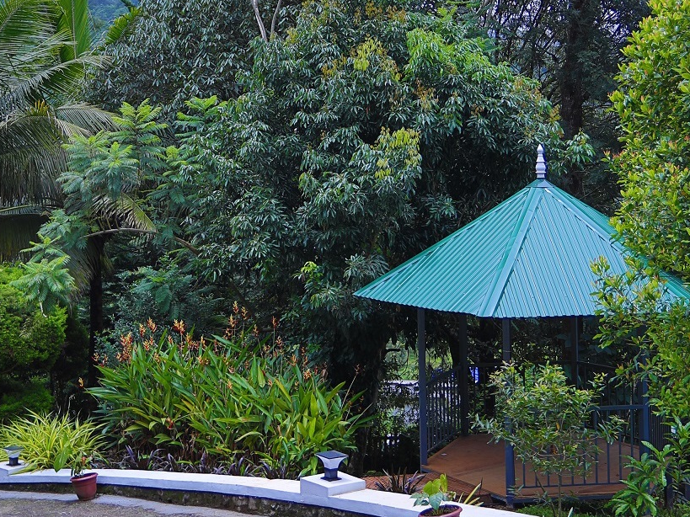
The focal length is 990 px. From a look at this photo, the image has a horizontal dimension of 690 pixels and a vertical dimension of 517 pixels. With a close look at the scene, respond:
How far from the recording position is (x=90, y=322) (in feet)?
54.6

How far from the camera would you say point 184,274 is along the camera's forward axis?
1401 cm

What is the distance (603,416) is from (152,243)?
301 inches

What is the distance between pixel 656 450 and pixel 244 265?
601 centimetres

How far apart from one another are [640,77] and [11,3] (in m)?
10.4

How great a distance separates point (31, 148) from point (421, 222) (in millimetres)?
6271

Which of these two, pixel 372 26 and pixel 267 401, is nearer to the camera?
pixel 267 401

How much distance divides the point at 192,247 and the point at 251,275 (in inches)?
56.6

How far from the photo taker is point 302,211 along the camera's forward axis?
11939 mm

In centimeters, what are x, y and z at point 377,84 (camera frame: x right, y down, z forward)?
(39, -214, 1222)

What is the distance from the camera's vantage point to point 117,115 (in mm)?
17611

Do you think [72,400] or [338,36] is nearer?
[338,36]

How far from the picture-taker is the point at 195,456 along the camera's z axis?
10635mm

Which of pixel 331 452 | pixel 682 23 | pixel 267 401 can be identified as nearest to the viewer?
pixel 682 23

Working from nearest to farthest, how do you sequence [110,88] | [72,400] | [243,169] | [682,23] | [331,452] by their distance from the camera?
[682,23] < [331,452] < [243,169] < [72,400] < [110,88]

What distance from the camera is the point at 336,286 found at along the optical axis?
11791mm

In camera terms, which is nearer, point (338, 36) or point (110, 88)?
point (338, 36)

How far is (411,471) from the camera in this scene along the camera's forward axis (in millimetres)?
12500

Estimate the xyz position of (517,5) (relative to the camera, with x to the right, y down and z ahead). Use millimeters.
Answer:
(3490, -5119, 20088)

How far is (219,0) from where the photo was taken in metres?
17.7

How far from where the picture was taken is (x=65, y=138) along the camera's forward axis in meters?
15.1

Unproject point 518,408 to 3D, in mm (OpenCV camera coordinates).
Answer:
(1417, 1228, 8136)

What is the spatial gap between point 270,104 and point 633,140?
580cm
